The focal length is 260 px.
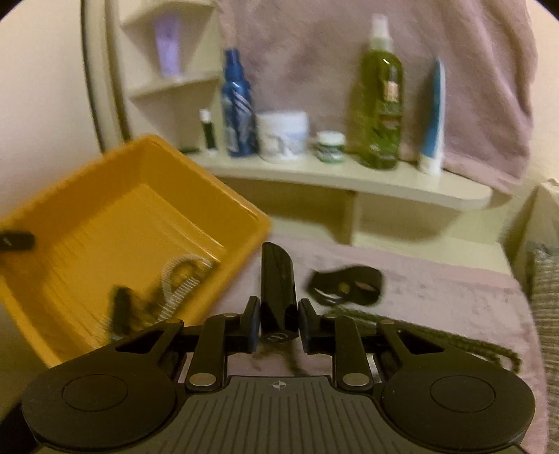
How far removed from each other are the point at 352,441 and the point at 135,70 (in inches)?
18.74

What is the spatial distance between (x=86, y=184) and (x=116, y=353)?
26.2 cm

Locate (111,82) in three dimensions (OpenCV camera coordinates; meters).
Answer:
(-0.363, -0.343, 0.399)

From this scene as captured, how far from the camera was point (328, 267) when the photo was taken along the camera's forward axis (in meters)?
0.289

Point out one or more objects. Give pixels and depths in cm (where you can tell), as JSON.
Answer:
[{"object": "tray", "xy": [115, 224], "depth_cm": 27.2}, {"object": "black watch strap", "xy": [278, 276]}]

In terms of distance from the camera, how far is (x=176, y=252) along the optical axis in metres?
0.297

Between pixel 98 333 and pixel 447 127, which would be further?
pixel 447 127

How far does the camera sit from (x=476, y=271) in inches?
10.01

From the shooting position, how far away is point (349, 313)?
0.229 meters

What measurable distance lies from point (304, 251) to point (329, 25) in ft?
0.943

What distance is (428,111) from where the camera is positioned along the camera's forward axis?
0.800ft

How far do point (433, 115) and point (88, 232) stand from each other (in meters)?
0.417

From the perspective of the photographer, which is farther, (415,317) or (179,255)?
(179,255)

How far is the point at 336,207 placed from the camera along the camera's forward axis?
1.253ft

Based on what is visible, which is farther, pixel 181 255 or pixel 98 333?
pixel 181 255

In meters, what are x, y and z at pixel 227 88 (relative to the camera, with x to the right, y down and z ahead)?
(-0.066, -0.195, 0.291)

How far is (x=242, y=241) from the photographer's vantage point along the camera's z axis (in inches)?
12.52

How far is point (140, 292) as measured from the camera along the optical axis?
0.808 ft
